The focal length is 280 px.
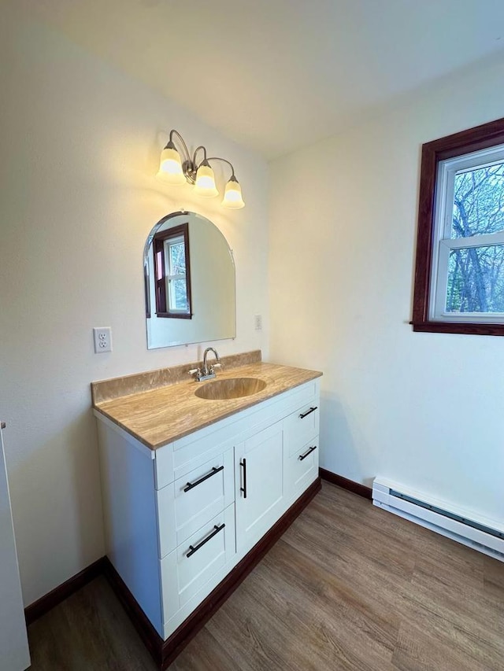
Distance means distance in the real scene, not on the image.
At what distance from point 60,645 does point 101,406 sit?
894 millimetres

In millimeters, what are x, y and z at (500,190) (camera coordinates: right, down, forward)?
(1240, -723, 1387)

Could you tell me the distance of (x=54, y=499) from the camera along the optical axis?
1.22 meters

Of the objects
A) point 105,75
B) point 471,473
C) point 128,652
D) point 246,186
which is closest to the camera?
point 128,652

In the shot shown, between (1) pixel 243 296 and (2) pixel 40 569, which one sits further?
(1) pixel 243 296

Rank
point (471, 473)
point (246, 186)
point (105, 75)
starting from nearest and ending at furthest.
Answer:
1. point (105, 75)
2. point (471, 473)
3. point (246, 186)

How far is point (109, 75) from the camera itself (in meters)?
1.27

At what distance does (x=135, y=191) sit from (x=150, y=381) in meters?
0.97

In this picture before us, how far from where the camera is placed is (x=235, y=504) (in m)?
1.26

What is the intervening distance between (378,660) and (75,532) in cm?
134

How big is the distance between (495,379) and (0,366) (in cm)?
221

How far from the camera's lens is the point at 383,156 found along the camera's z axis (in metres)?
1.62

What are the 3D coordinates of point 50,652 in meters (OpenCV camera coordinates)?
(-0.76, 1.20, 1.05)

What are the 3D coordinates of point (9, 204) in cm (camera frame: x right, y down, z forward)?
(-91, -49, 105)

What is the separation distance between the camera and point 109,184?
4.26 ft

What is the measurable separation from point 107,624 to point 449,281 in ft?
7.49

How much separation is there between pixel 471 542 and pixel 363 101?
243 centimetres

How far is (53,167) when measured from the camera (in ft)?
3.74

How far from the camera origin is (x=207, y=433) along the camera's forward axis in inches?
43.6

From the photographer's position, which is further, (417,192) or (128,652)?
(417,192)

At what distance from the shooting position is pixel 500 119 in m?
1.28

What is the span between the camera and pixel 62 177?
45.9 inches

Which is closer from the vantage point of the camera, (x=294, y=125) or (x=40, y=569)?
(x=40, y=569)
